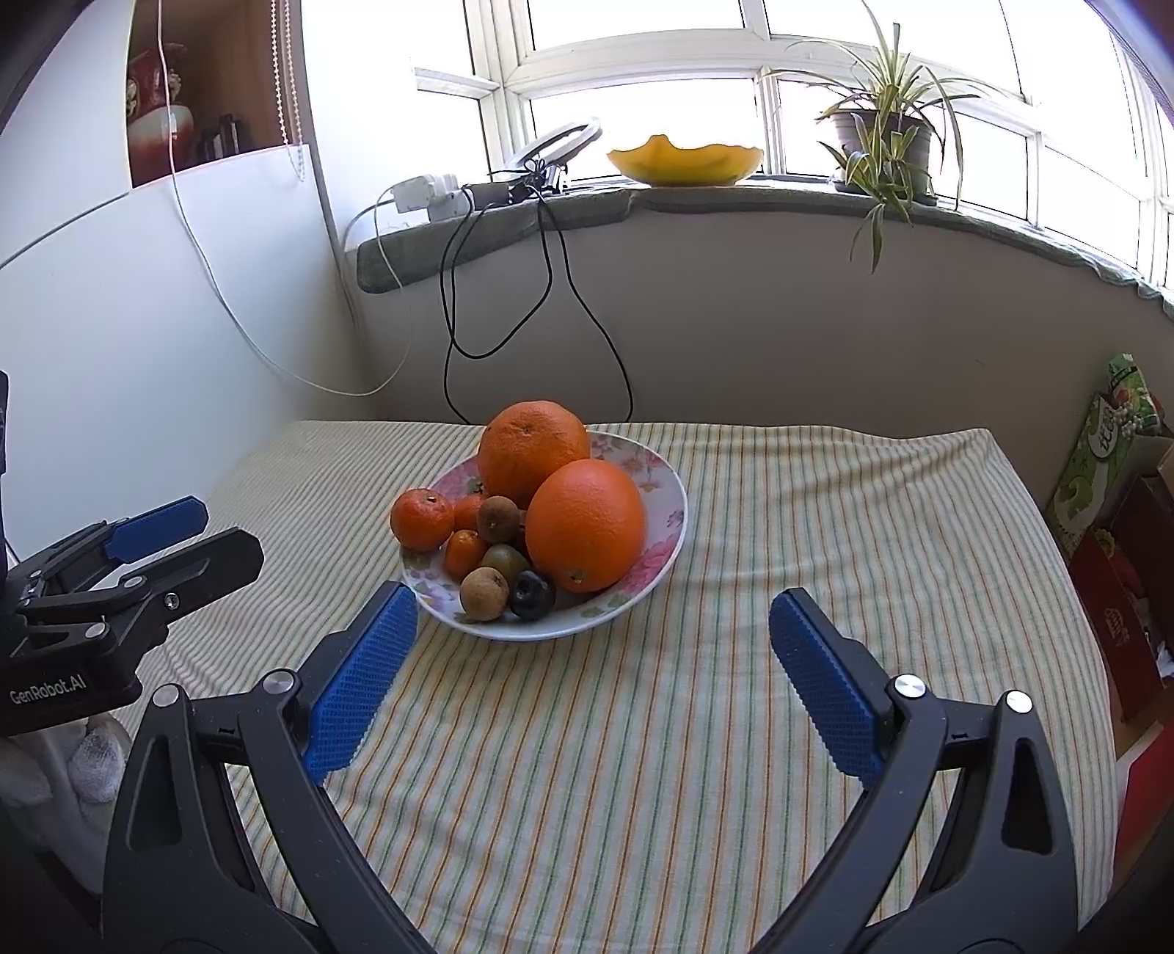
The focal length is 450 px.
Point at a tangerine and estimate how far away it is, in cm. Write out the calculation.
Location: (585, 518)
Endpoints: (548, 573), (628, 475)
Size in the image = √((628 - 548)² + (573 - 475)²) = 127 px
True size ≈ 6.5 cm
Distance from the camera = focal length × true size / size in the image = 450 × 6.5 / 127 = 23.0 cm
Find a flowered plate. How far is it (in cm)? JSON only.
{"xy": [666, 508], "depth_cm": 26.2}
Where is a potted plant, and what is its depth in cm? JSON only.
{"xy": [886, 133], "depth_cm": 26.3}
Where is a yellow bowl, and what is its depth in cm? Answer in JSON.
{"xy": [658, 164], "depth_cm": 40.4}
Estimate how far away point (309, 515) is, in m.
0.350
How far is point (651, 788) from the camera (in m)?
0.154
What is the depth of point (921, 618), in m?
0.190
